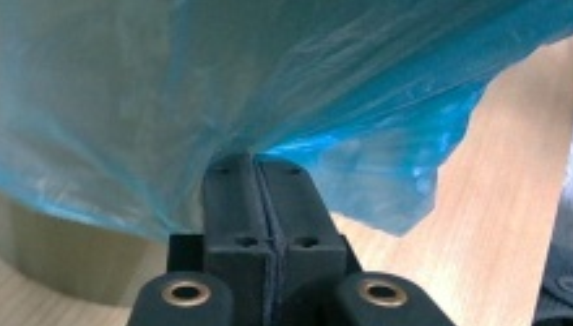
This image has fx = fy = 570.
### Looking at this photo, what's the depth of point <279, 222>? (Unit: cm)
About 8.9 centimetres

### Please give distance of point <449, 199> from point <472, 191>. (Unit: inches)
About 0.8 inches

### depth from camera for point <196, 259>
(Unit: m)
About 0.090 metres

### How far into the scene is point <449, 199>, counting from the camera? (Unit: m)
About 0.324 metres

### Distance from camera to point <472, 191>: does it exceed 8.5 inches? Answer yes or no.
Yes

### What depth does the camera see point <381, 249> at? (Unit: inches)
About 11.2 inches

